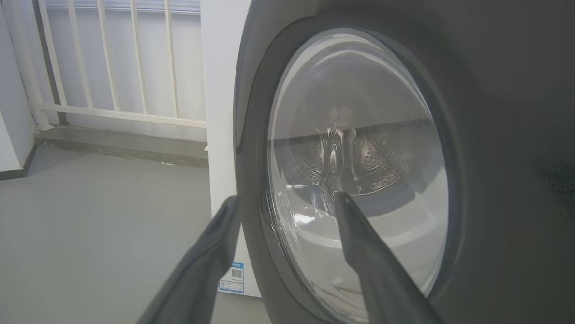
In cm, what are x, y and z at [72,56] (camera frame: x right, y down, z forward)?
(-120.3, -59.1, 134.4)

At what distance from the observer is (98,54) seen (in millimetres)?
1327

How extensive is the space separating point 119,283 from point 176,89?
1.035 meters

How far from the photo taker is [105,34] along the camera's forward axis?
50.04 inches

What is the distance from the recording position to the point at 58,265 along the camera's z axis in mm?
675

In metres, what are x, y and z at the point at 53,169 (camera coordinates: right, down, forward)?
(-1.202, 0.036, 1.215)

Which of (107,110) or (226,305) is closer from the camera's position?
(226,305)

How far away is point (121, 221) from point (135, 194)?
195 mm

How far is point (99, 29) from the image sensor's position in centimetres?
127.9

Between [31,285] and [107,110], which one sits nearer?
[31,285]

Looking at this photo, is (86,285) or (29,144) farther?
(29,144)

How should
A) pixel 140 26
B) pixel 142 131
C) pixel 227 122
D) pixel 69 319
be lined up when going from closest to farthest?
pixel 227 122
pixel 69 319
pixel 140 26
pixel 142 131

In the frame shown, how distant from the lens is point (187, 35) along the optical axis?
49.31 inches

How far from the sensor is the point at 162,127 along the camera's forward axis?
5.001ft

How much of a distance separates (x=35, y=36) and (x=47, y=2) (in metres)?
0.196

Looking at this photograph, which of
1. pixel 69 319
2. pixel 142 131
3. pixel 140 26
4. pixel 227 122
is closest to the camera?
pixel 227 122

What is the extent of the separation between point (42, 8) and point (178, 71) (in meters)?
0.765

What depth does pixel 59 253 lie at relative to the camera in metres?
0.719

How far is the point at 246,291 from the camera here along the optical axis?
59.8 cm

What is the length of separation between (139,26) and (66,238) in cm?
106.8

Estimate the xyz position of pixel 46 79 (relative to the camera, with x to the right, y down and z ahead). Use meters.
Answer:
(-1.407, -0.483, 1.391)

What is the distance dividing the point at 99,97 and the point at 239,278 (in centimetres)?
144.6

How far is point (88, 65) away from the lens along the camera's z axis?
1.353m
